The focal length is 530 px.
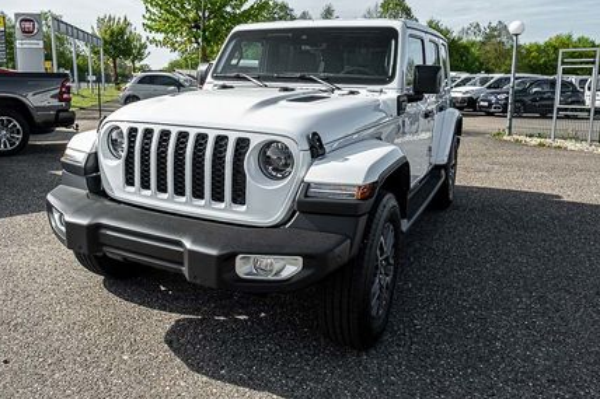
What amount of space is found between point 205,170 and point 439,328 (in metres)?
1.74

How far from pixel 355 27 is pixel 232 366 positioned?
2.66 meters

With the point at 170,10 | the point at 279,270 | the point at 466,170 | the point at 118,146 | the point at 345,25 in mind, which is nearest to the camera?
the point at 279,270

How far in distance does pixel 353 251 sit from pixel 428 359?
0.89 metres

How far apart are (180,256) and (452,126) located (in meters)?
4.29

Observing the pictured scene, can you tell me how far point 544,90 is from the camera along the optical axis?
806 inches

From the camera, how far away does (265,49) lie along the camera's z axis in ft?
13.9

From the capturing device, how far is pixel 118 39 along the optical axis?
52.7 m

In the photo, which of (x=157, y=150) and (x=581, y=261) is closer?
(x=157, y=150)

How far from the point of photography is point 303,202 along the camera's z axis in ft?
8.25

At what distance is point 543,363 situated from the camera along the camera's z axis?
3.00 m

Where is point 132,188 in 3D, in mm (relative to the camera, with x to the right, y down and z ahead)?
(-939, -63, 2872)

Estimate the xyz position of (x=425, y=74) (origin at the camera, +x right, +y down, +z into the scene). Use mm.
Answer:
(841, -847, 3589)

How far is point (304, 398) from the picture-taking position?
2.58 meters

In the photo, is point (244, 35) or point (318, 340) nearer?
point (318, 340)

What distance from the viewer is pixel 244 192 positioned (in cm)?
261

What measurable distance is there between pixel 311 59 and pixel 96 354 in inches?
102

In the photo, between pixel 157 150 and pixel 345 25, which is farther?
pixel 345 25

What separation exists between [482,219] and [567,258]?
3.97 ft

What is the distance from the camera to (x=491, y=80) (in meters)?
22.3

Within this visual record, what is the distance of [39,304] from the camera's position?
335 centimetres

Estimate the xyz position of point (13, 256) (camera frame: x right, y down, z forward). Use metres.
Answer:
(-2.34, 0.47, 4.14)

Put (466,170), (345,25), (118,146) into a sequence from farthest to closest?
(466,170) > (345,25) > (118,146)
